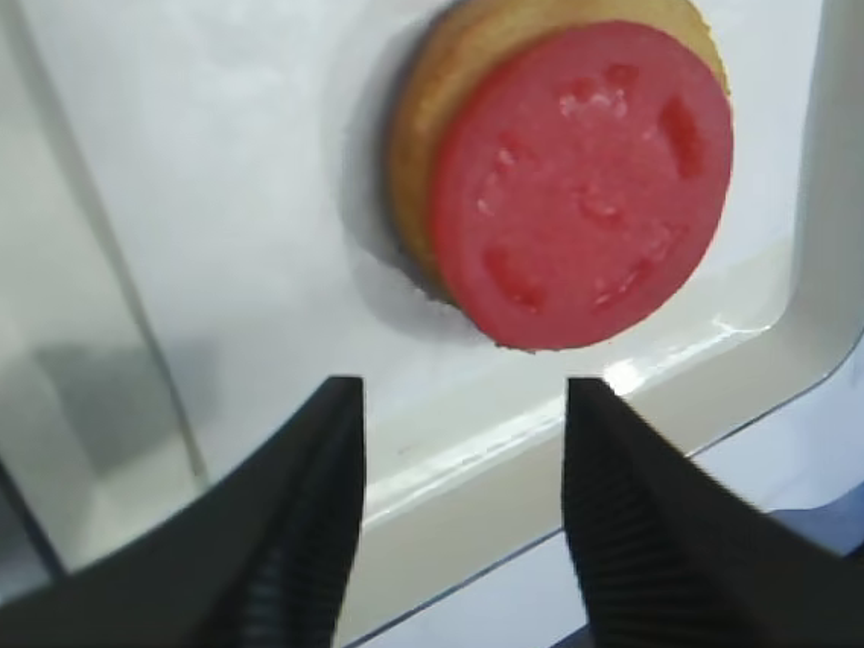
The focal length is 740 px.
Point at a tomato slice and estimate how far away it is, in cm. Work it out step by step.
Position in the image: (586, 157)
Opposite edges: (460, 305), (702, 63)
Size in pixels = √((702 - 460)² + (305 - 63)²) = 342 px
True size ≈ 7.9 cm
Distance from the camera = focal length × true size / size in pixels = 740 × 7.9 / 342 = 17.1 cm
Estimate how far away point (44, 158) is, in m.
0.140
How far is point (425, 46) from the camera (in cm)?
16.8
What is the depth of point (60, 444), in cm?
15.8
